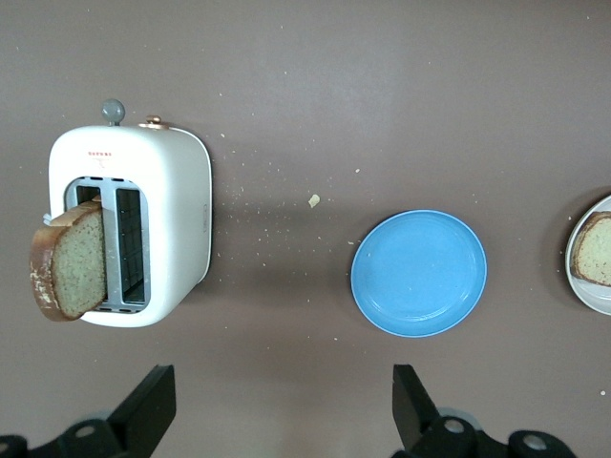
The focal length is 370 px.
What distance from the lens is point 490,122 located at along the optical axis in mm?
507

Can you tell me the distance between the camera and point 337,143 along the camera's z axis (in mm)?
517

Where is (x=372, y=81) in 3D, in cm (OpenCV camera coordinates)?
(8.6, -20.5, 49.7)

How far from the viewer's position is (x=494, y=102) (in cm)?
50.1

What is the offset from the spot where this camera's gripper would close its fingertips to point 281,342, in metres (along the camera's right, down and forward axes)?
(-0.034, 0.112, 0.428)

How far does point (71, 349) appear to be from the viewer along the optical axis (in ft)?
1.97

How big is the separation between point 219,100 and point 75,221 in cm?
25.1

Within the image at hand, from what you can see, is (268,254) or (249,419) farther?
(249,419)

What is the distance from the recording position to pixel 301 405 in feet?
2.04

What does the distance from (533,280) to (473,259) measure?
109mm

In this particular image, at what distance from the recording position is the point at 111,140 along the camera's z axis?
36.5cm

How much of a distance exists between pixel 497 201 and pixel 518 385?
31.6 centimetres

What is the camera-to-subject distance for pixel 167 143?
40.3cm

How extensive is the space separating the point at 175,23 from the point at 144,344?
18.91 inches

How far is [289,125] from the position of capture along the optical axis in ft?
1.68

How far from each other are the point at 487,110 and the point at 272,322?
0.44 m

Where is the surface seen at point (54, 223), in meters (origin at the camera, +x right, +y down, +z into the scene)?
(-0.235, -0.009, 0.339)

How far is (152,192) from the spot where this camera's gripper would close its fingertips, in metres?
0.28

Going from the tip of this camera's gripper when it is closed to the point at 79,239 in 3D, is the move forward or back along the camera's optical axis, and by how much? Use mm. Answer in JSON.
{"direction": "forward", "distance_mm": 194}

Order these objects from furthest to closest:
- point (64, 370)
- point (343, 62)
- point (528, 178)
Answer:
point (64, 370) → point (528, 178) → point (343, 62)

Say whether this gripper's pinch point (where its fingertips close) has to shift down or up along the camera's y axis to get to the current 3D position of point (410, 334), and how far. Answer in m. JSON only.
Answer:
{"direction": "down", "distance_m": 0.093}

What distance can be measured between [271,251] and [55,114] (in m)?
0.36

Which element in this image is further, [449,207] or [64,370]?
[64,370]

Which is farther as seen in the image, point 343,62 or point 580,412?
point 580,412

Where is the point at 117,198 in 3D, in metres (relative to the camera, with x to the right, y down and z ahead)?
(-0.200, -0.036, 0.384)

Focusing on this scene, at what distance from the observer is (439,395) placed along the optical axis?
61.3cm

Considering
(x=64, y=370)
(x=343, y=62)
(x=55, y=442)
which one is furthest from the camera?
(x=64, y=370)
